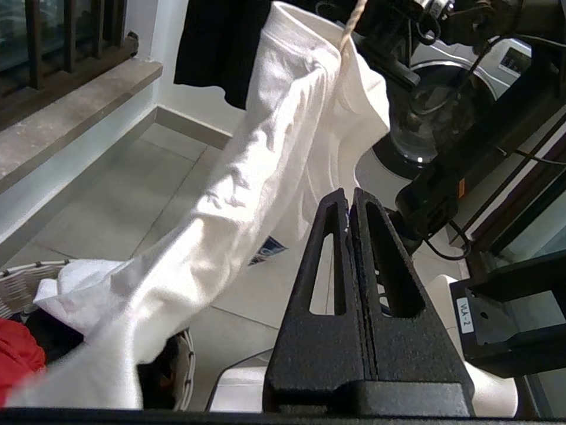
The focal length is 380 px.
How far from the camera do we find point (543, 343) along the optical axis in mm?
305

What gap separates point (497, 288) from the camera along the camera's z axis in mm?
368

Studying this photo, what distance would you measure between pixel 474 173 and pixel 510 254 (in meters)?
1.080

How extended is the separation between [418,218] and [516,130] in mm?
193

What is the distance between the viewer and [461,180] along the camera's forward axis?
1.898 ft

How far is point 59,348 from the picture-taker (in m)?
0.576

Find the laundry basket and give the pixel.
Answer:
[2,287]

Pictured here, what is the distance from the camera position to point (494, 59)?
1.059 meters

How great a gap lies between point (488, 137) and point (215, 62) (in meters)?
0.485

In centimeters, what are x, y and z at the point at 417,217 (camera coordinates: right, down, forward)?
(22.2, 0.8, 62.1)

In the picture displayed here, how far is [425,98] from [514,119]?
720mm

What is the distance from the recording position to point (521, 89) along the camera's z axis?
499mm

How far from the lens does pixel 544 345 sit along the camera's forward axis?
1.005 feet

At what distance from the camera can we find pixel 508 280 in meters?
0.364

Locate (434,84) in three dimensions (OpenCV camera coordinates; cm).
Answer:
(46.2, -38.9, 114.0)
